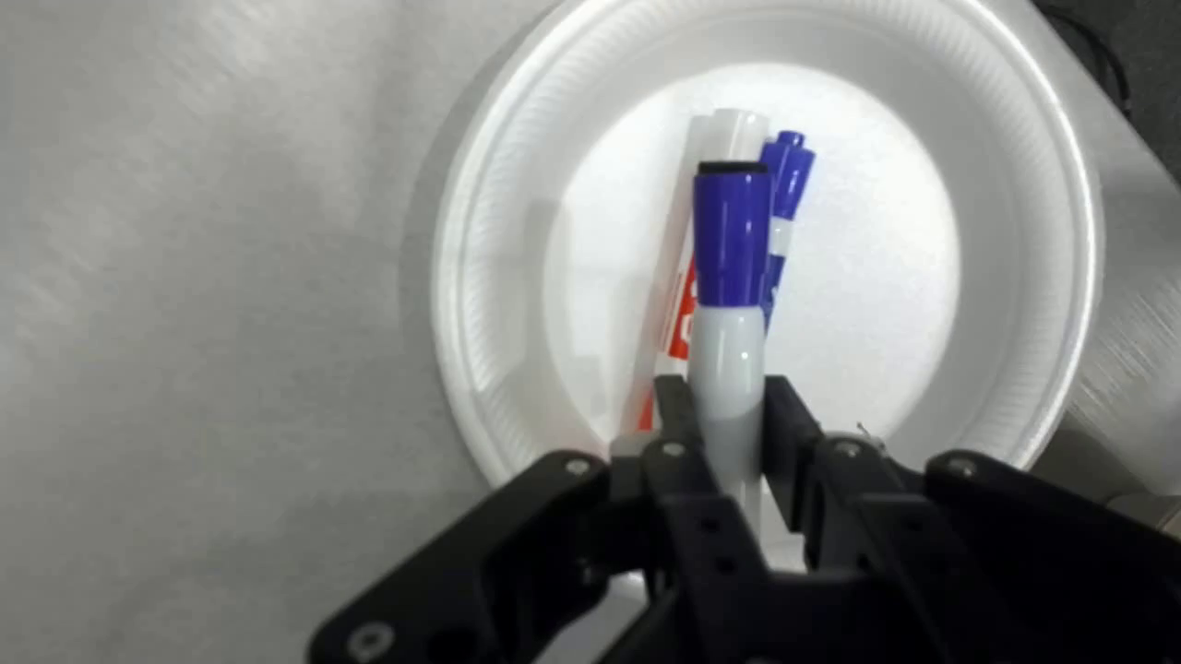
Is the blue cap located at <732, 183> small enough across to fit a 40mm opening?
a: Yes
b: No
a

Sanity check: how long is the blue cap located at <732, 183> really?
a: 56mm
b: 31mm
b

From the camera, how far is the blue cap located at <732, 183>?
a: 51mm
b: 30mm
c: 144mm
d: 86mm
c

